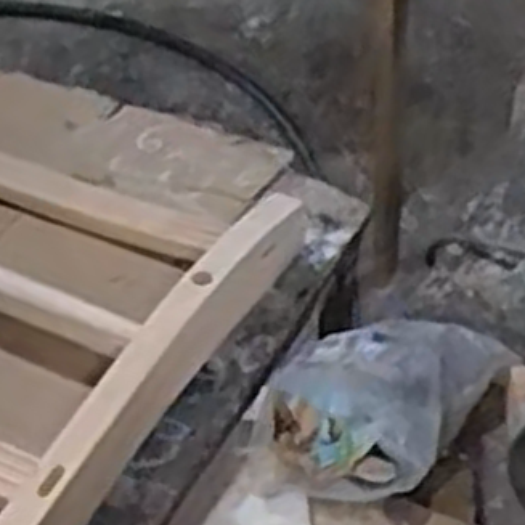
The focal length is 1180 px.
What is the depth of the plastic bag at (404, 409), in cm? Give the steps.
Endpoints: (453, 323), (311, 496)
Actual size ≈ 19.4 cm
Size in the image = √((453 - 311)² + (496 - 323)²) = 224 px
Distance from the camera = focal length × actual size / size in the image = 1180 × 19.4 / 224 = 102.2 cm
